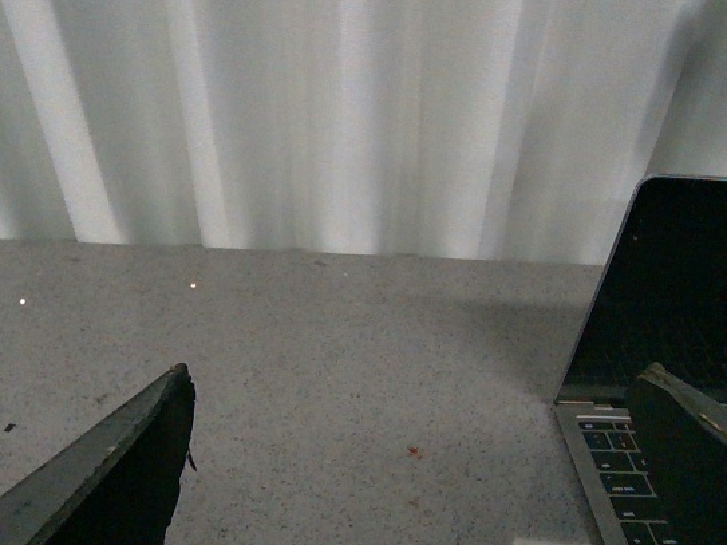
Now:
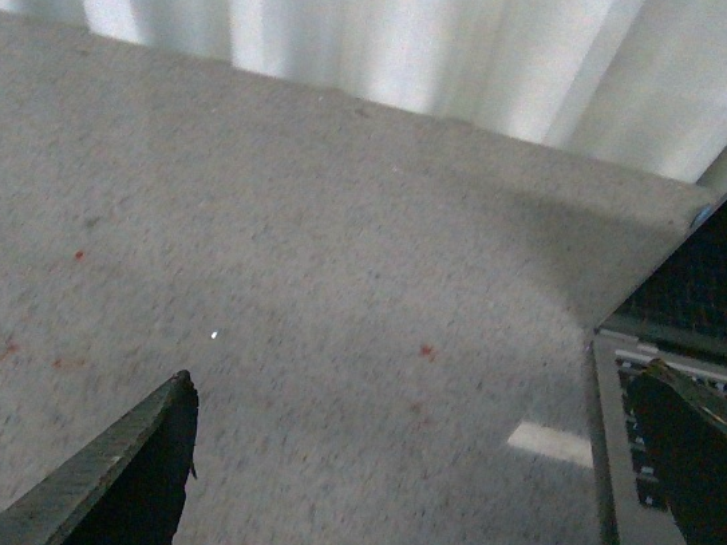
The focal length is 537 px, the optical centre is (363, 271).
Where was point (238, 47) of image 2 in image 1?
[207, 230]
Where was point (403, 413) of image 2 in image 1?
[404, 509]
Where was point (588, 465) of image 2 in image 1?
[577, 521]
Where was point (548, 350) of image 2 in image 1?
[519, 429]
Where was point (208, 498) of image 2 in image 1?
out of view
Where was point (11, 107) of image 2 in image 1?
[17, 315]
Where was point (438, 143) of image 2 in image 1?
[390, 276]
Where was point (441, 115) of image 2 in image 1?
[388, 253]
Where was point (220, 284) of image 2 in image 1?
[222, 430]
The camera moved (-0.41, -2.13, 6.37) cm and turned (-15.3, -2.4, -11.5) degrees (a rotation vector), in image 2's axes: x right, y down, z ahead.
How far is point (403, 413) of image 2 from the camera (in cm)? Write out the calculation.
Same point in image 1: (404, 509)
Lens distortion: small
With the camera's turn undone = (404, 509) rotated by (15.3, 2.4, 11.5) degrees = (392, 359)
Shift in y = 359 - 413 = -54 px
Pixels from centre = 359 - 271 = 88 px
Depth = (focal length * move down - pixels from centre * move ahead) / shift = (537 * (-2.13) - 88 * 6.37) / (-54) = (-1143.81 - 560.56) / (-54) = -1704.37 / (-54) = 31.6 cm
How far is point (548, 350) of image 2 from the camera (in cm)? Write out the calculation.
Same point in image 1: (519, 429)
Lens distortion: small
With the camera's turn undone = (519, 429) rotated by (15.3, 2.4, 11.5) degrees = (516, 312)
Shift in y = 312 - 350 = -38 px
Pixels from centre = 312 - 271 = 41 px
Depth = (focal length * move down - pixels from centre * move ahead) / shift = (537 * (-2.13) - 41 * 6.37) / (-38) = (-1143.81 - 261.17) / (-38) = -1404.98 / (-38) = 37.0 cm
